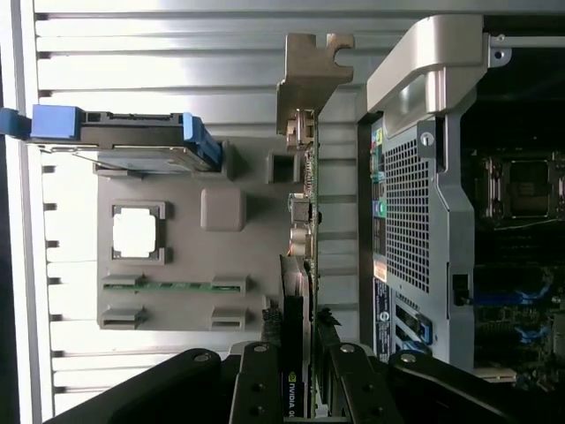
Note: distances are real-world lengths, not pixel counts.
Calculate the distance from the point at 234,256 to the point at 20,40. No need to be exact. roughly 13 inches
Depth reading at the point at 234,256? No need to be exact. That's 15 inches.
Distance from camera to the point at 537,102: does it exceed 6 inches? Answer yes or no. yes
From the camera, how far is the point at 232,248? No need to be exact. Somewhere near 15 inches.
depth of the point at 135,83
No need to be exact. About 15 inches.
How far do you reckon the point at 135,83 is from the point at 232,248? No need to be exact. Somewhere around 8 inches.
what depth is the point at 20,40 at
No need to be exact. That's 14 inches.
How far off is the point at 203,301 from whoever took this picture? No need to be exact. It's about 15 inches away.
